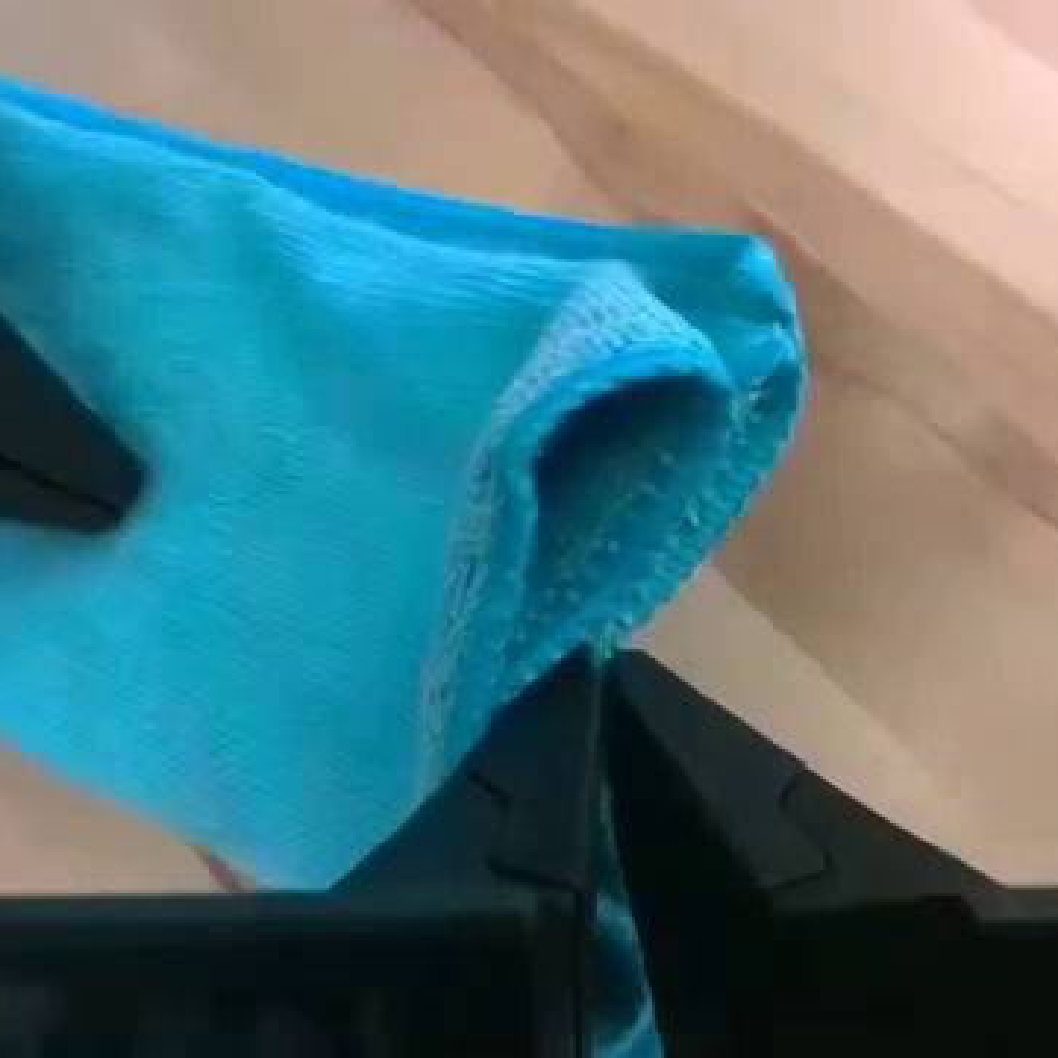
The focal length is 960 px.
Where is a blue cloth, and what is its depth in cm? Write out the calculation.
Pixel: (451, 398)
Endpoints: (45, 760), (335, 176)
Size in pixels = sqrt((335 - 45)**2 + (760 - 176)**2) = 652 px
Actual size ~ 10.1 cm
Depth = focal length * actual size / size in pixels = 960 * 10.1 / 652 = 14.9 cm
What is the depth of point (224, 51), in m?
0.17
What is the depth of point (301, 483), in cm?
14.4
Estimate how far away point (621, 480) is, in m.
0.12
